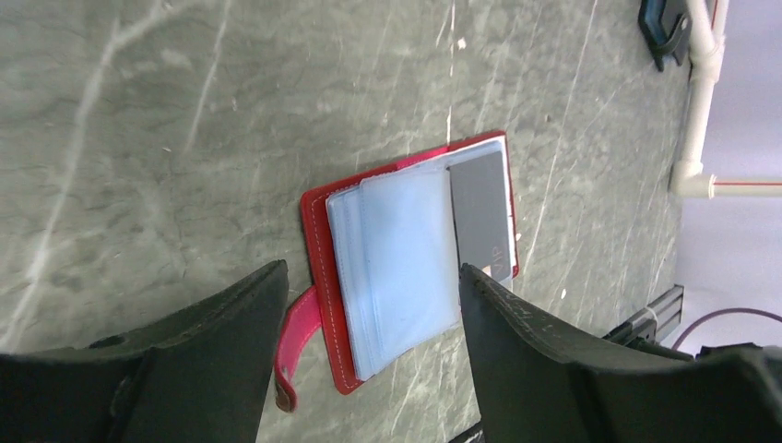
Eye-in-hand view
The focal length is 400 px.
**Question:** how far ahead along the gripper direction is the dark grey card @ (480, 207)
**Answer:** 3.2 inches

**Question:** Tell me if the dark grey card @ (480, 207) is further right than the fingers. Return a boolean.
**Answer:** true

